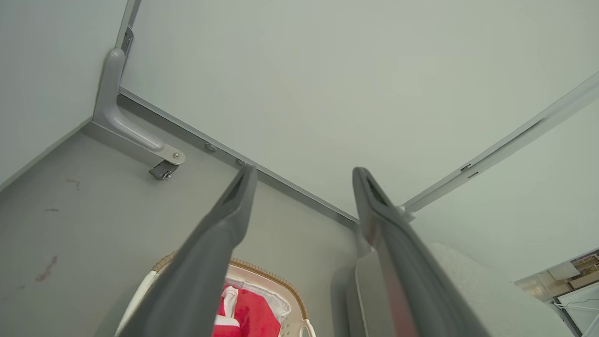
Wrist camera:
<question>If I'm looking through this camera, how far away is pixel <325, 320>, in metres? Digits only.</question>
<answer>0.656</answer>
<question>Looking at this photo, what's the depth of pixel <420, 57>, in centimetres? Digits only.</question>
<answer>54.0</answer>
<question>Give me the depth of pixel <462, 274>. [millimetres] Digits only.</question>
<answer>547</answer>
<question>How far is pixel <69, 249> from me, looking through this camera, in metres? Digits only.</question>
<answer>0.408</answer>
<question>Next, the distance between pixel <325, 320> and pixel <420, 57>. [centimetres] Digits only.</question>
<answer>72.3</answer>
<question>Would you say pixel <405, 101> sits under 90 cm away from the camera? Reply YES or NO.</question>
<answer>YES</answer>
